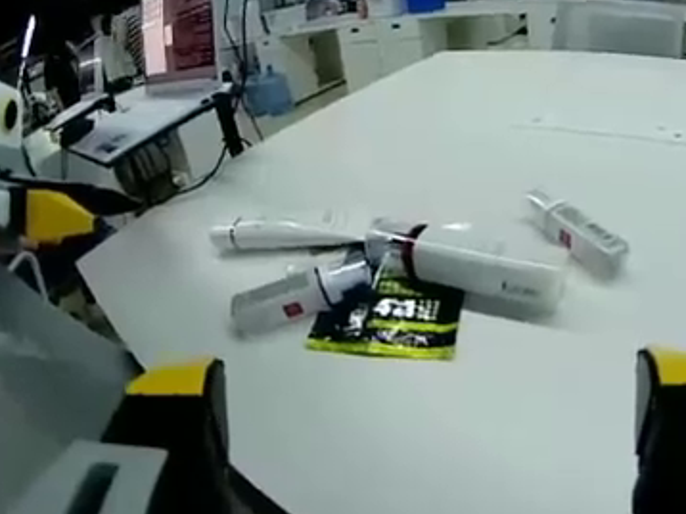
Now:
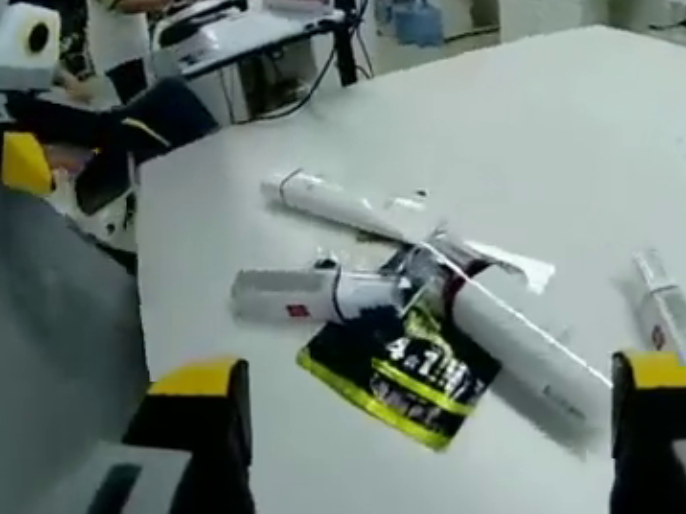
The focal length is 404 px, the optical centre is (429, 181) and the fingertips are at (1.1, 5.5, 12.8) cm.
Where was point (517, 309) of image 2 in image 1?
[458, 245]
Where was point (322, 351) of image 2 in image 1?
[324, 332]
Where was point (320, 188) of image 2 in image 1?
[266, 226]
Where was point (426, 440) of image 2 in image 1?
[433, 356]
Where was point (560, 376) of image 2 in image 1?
[509, 271]
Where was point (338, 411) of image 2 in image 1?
[355, 364]
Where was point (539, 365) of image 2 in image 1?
[491, 270]
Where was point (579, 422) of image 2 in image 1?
[536, 299]
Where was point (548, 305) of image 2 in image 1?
[479, 235]
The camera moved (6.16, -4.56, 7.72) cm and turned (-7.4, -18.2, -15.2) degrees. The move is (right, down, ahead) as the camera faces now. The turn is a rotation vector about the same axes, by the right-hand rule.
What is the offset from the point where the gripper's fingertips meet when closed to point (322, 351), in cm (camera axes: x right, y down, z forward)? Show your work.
In image 1: (324, 332)
Lens distortion: large, but it mostly cancels out here
Without the rotation = (324, 332) rotated by (7.4, 18.2, 15.2) degrees = (428, 257)
Parallax in x = 428 − 322 = 106 px
Pixels from centre = 428 − 429 = -1 px
Depth = (focal length × move right − pixels from centre × move ahead) / parallax = (404 × 6.16 − (-1) × 7.72) / 106 = (2488.64 − (-7.72)) / 106 = 2496.36 / 106 = 23.6 cm
Right of the camera ≈ -6.8 cm
Down from the camera ≈ 10.9 cm
Offset = (right, down, depth) − fingertips = (-6.8, 10.9, 23.6) − (1.1, 5.5, 12.8) = (-7.9, 5.4, 10.8) cm
Is that point where the fingertips would close? no
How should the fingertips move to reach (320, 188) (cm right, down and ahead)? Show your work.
In image 1: (266, 226)
Lens distortion: too large to triangulate
Estimated depth ≈ 35.9 cm
Right of the camera ≈ -9.9 cm
Down from the camera ≈ 0.7 cm
Offset = (right, down, depth) − fingertips = (-9.9, 0.7, 35.9) − (1.1, 5.5, 12.8) = (-11.0, -4.8, 23.1) cm
Is that point where the fingertips would close? no
